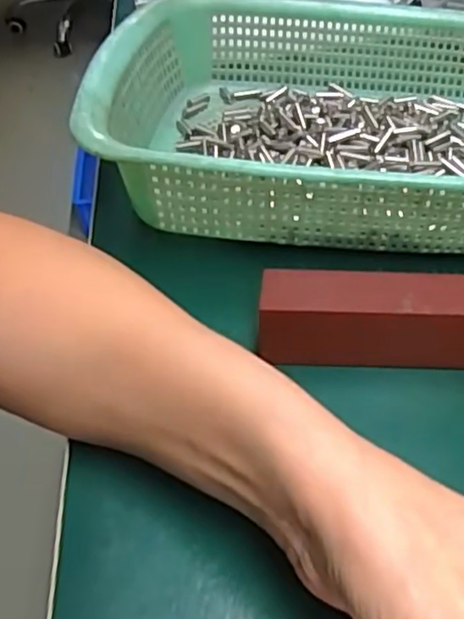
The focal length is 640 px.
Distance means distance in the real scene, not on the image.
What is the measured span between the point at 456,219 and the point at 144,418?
0.185 meters

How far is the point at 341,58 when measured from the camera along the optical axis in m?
0.462

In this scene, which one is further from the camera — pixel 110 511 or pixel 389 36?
pixel 389 36

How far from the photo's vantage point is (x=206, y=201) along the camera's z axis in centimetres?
33.9

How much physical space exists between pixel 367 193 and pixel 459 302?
0.242ft

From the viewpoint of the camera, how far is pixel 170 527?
0.883 ft

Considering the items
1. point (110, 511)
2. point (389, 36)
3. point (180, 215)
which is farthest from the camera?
point (389, 36)

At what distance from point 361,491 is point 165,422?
8.3 centimetres

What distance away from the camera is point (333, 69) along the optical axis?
1.537 feet

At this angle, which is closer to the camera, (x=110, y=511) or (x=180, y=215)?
(x=110, y=511)

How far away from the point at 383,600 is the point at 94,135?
0.773 feet

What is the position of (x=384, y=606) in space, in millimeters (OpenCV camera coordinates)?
(41, 74, 180)

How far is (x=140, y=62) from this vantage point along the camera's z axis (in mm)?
405

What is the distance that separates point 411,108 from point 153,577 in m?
0.324

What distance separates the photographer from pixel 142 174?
1.090 ft

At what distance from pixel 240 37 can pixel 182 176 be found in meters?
0.193

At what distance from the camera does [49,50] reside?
7.753 feet

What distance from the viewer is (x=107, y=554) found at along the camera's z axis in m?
0.265

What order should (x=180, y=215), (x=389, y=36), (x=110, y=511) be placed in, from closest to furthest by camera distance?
(x=110, y=511) < (x=180, y=215) < (x=389, y=36)

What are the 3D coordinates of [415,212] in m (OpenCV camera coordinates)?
(0.097, -0.052, 0.324)

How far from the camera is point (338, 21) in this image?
443 mm

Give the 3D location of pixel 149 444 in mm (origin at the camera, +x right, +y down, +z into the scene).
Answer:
(-27, 46, 261)
